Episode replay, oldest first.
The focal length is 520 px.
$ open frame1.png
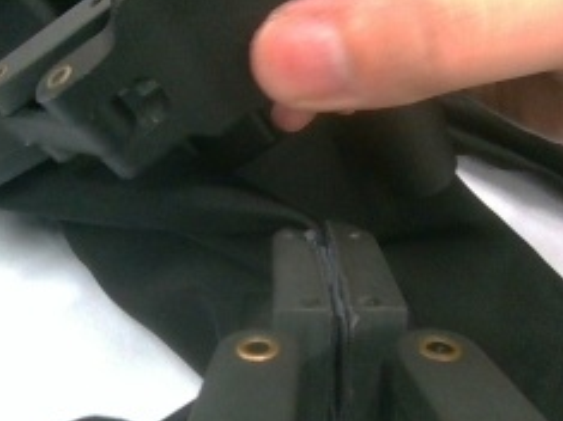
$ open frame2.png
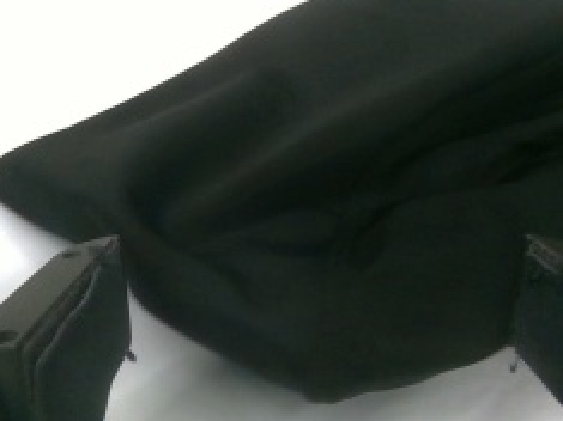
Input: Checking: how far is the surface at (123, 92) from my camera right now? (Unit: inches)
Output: 7.4 in
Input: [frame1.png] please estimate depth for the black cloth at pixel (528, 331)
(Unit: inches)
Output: 6.6 in
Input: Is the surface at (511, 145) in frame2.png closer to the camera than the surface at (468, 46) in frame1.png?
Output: no
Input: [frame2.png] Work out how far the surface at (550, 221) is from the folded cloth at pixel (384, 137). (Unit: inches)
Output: 2.4 in
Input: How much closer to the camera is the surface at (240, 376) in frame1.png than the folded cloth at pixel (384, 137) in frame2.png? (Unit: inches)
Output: 4.2 in
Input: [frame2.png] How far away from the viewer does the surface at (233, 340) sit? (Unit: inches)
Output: 4.8 in
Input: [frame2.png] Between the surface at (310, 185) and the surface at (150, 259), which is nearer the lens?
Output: the surface at (150, 259)
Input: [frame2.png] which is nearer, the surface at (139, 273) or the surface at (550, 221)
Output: the surface at (139, 273)
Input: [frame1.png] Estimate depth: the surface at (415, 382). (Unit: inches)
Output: 2.6 in
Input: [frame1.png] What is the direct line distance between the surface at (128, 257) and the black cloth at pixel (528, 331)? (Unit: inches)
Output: 5.0 in
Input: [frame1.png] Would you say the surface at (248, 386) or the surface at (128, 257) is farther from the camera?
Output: the surface at (128, 257)
